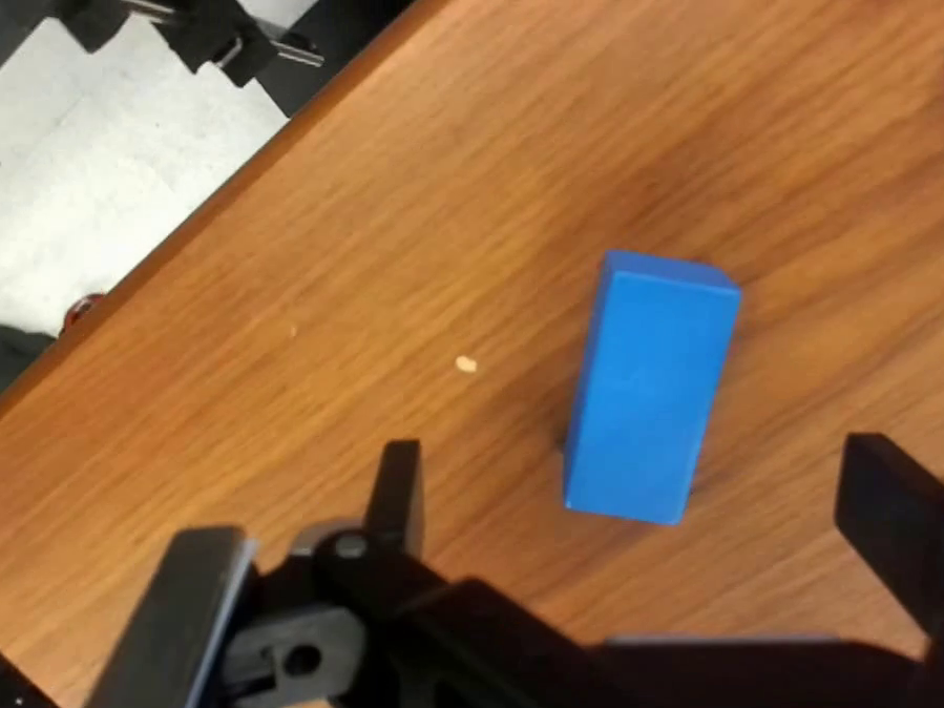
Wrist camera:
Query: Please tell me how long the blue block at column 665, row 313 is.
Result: 6.4 centimetres
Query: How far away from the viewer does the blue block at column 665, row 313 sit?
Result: 17.5 centimetres
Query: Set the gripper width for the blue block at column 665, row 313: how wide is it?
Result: 3.1 centimetres
